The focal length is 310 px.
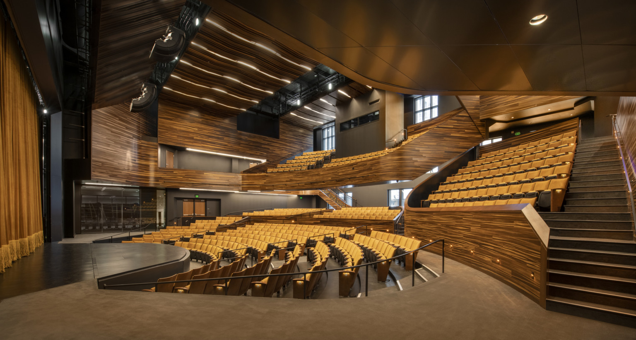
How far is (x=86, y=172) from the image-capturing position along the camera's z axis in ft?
26.6

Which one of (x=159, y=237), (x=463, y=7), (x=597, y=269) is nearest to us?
(x=463, y=7)

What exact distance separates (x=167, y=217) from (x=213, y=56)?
611 cm

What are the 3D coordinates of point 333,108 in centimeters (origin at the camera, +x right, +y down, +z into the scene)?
(69, -273, 1391)

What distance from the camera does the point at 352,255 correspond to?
14.9 feet

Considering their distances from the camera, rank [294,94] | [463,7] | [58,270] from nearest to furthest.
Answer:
[463,7] → [58,270] → [294,94]

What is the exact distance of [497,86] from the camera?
116 inches

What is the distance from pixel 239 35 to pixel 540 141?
7.30m

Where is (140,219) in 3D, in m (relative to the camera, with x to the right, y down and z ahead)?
(-5.96, 1.66, 10.52)

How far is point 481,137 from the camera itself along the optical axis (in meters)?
8.41

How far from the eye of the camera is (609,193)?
3.61 metres

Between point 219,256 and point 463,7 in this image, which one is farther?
point 219,256

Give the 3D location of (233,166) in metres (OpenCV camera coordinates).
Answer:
(-3.73, -0.15, 13.77)

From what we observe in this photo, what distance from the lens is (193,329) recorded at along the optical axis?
6.30 feet

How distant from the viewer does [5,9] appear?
361cm

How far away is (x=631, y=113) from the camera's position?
4.05m

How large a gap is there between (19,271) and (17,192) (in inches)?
57.2

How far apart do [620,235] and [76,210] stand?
1120 centimetres

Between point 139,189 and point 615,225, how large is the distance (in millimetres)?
11631

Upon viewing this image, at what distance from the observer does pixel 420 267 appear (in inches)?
169

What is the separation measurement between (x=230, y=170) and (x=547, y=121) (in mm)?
11354

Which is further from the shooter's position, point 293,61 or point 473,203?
point 293,61

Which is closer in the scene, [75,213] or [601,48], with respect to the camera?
[601,48]
